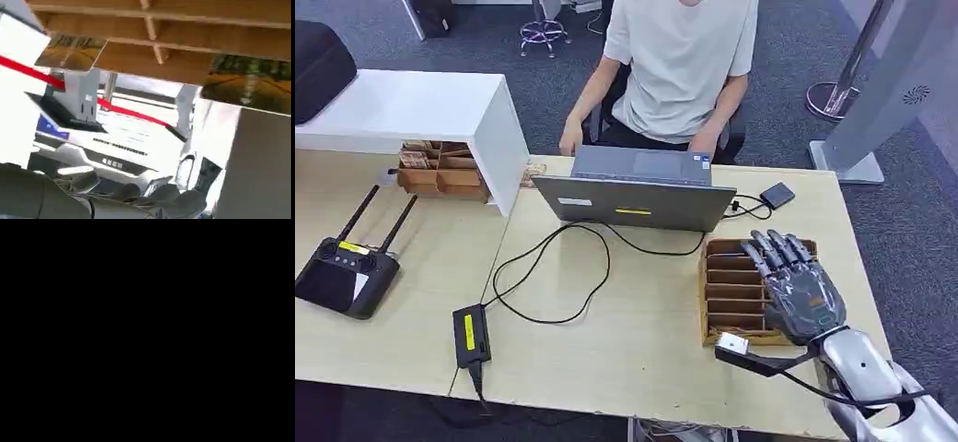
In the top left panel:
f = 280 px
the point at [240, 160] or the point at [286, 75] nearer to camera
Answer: point at [286, 75]
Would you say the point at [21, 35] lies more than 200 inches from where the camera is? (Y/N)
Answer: N.
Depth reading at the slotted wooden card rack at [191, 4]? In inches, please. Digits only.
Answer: 6.8
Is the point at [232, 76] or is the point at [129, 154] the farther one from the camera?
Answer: point at [129, 154]
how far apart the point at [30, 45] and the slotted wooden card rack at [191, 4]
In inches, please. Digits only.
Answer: 151.0
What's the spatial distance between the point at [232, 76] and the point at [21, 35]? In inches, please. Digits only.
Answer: 148.0
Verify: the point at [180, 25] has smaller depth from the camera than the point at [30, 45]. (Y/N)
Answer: Y.
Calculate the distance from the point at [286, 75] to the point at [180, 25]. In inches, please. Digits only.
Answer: 3.0
